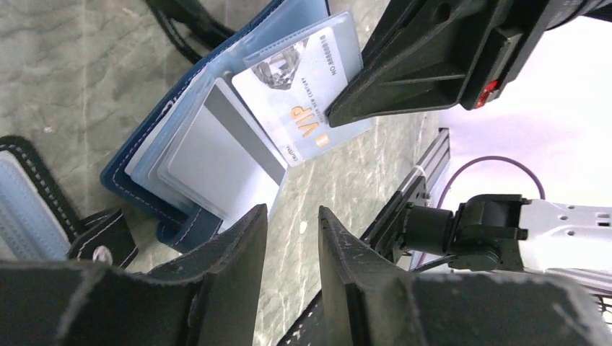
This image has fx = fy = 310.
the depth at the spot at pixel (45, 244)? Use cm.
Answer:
11.7
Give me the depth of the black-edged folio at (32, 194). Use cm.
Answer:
11.4
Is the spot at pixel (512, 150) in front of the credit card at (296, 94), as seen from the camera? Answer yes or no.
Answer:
No.
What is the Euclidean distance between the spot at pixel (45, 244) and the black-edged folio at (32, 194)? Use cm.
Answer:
1.9
